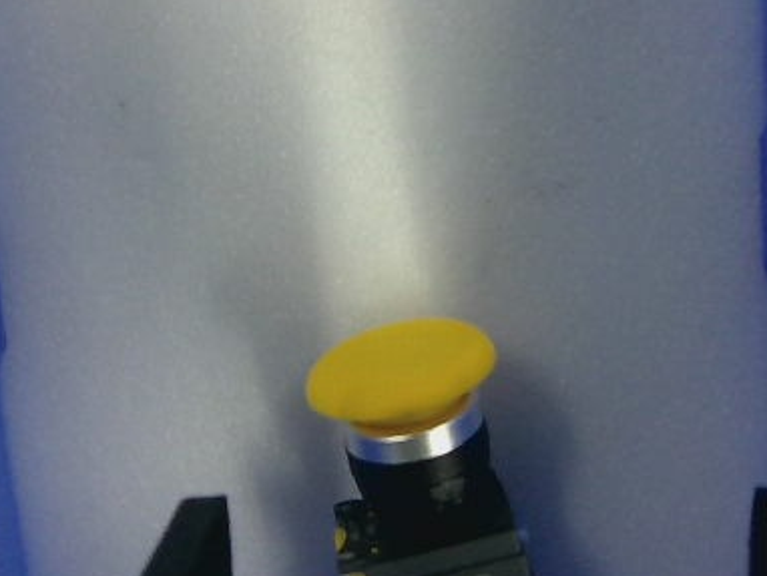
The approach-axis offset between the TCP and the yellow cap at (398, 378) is 2.9 centimeters.
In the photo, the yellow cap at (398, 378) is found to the left of the gripper.
